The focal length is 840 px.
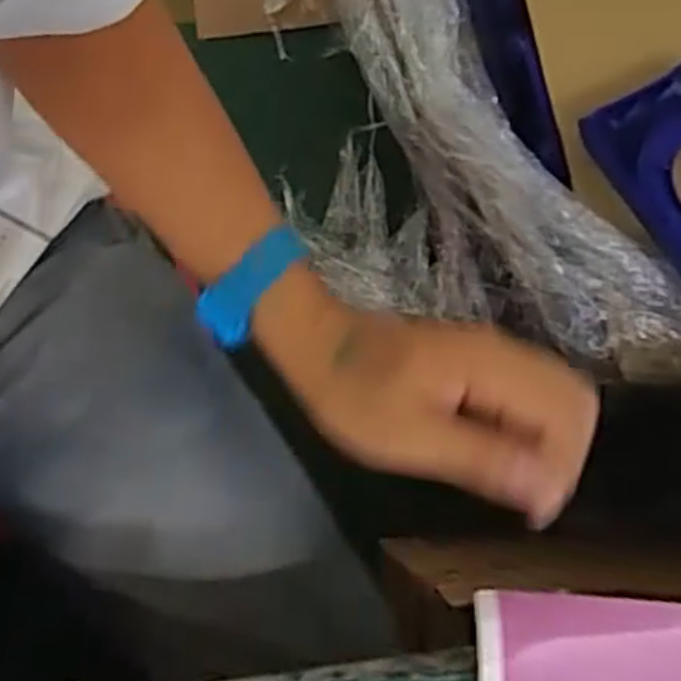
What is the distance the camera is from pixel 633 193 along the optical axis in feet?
2.63

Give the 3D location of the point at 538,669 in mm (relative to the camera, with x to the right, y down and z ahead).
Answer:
(173, 293, 907)

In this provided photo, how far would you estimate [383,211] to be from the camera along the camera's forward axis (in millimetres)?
1122

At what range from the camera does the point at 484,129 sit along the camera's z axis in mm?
794

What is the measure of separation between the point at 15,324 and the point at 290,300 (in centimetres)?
16.8

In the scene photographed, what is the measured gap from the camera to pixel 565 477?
1.245 feet

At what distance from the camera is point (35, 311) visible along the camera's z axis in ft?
1.51

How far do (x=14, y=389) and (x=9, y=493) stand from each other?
3.48 inches

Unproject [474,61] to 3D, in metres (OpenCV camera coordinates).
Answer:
(0.145, -0.307, 0.908)

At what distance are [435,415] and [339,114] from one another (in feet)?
2.95

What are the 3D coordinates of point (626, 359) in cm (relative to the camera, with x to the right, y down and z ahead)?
(24.7, 0.7, 81.9)

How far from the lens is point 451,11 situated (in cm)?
82.9

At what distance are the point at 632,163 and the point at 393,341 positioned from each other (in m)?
0.51

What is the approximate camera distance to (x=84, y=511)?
1.605 ft

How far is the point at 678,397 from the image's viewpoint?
3.967 ft

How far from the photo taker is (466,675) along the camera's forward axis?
404 millimetres

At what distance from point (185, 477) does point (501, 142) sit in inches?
18.72
